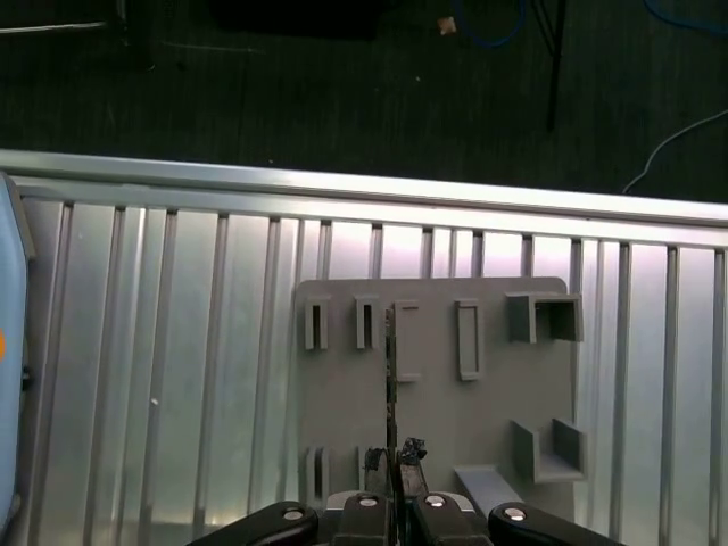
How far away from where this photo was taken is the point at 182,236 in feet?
1.13

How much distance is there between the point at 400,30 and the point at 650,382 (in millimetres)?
1122

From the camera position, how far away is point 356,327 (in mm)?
338

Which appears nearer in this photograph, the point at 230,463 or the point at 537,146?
the point at 230,463

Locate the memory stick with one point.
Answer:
(390, 363)

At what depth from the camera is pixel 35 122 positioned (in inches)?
45.03

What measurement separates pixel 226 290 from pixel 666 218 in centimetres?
35.2

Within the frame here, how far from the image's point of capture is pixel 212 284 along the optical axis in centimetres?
34.2

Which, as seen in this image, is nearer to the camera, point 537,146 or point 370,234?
point 370,234

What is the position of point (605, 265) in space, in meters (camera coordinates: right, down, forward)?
(0.193, -0.011, 0.356)

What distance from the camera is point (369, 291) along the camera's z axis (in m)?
0.34

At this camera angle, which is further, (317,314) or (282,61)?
(282,61)

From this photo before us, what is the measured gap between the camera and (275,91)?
115.8 centimetres

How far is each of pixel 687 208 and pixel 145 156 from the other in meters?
1.16

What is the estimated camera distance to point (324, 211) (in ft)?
1.14

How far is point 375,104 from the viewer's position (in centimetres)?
116.5

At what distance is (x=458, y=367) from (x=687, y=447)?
198 millimetres

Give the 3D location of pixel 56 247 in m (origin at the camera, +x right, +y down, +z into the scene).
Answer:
(-0.232, -0.024, 0.338)
